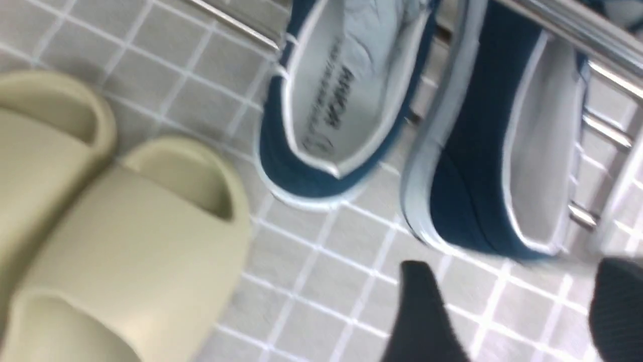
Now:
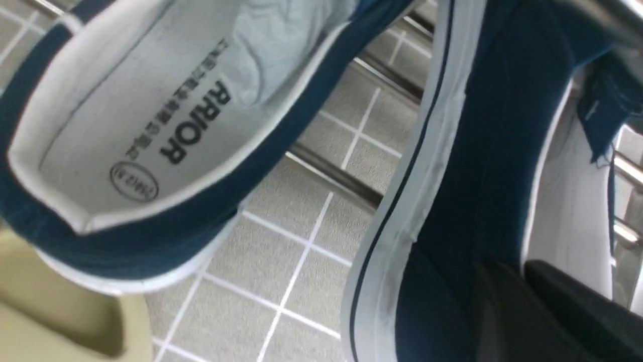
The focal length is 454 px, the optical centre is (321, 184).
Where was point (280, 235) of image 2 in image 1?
hidden
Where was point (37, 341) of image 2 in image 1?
[173, 214]
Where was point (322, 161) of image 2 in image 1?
hidden
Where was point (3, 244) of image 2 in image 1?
[142, 154]
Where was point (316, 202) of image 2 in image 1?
hidden
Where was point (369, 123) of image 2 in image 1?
hidden
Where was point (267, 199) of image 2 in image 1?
hidden
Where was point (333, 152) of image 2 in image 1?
hidden
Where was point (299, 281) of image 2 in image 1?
hidden
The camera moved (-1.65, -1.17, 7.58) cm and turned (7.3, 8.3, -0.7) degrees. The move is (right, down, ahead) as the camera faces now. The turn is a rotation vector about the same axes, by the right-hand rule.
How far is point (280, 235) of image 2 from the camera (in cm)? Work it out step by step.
In image 1: hidden, so can't triangulate
Estimated depth ≈ 27.4 cm
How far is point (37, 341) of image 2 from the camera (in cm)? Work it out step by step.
In image 1: (173, 214)
Lens distortion: small
Corrected for the turn = (173, 214) rotated by (-7.3, -8.3, 0.7) degrees = (92, 274)
Parallax in y = 274 − 341 = -67 px
Pixels from centre = 274 − 184 = 90 px
Depth = (focal length × move down − pixels from centre × move ahead) ÷ parallax = (454 × (-1.17) − 90 × 7.58) ÷ (-67) = (-531.18 − 682.2) ÷ (-67) = -1213.38 ÷ (-67) = 18.1 cm
